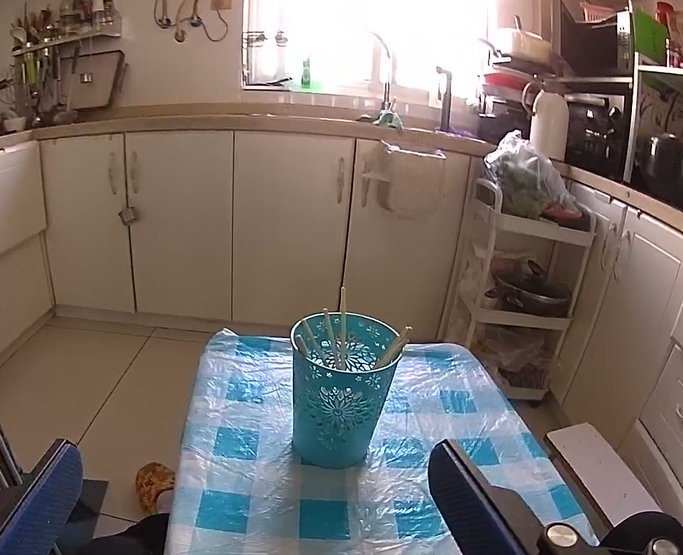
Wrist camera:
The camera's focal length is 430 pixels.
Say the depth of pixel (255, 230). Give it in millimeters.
1364 millimeters
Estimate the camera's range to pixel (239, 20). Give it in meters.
1.568 meters
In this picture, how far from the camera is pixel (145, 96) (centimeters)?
163.3 centimeters
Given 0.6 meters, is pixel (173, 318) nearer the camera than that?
Nope
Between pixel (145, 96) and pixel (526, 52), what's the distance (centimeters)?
158.8 centimeters
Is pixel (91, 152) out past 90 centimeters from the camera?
Yep
